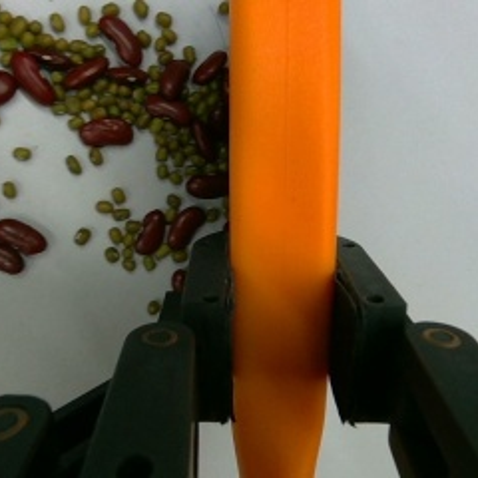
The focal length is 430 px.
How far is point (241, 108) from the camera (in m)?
0.08
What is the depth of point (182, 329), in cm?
7.0
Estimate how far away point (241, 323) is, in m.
0.08
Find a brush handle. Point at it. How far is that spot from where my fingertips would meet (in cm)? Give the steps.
Where the fingertips would meet: at (268, 264), depth ≈ 11.2 cm
Brush handle: at (283, 200), depth ≈ 7.9 cm
Forward = object depth − fingertip depth = 7.9 − 11.2 = -3.3 cm
Right of the fingertips ≈ 0.0 cm
Down from the fingertips ≈ -1.4 cm
Total distance = √(forward² + right² + down²) = √((-3.3)² + 0.0² + (-1.4)²) = 3.6 cm
